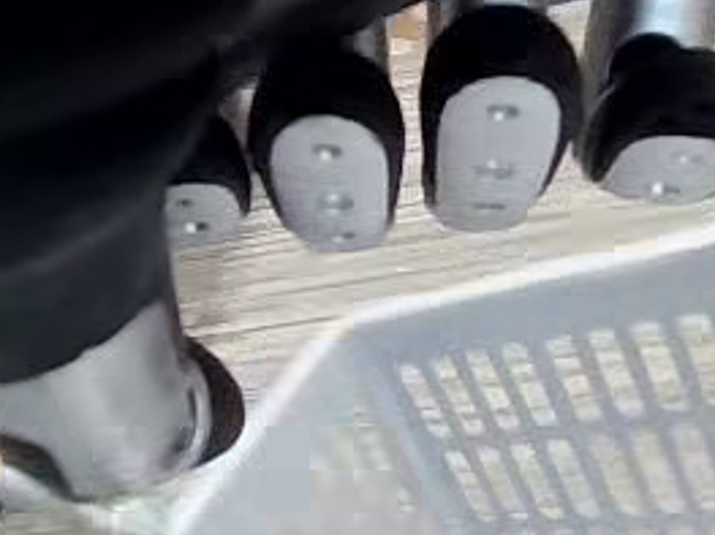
What's the 3D distance the spot at pixel (414, 321) to the spot at pixel (425, 389) (m)? Approximately 0.034 m.
Depth to the spot at pixel (577, 452), please. Report lengths in m. Approximately 0.315 m.
How far does the spot at pixel (365, 215) lie from the point of view of this shot (m)? Approximately 0.103 m.
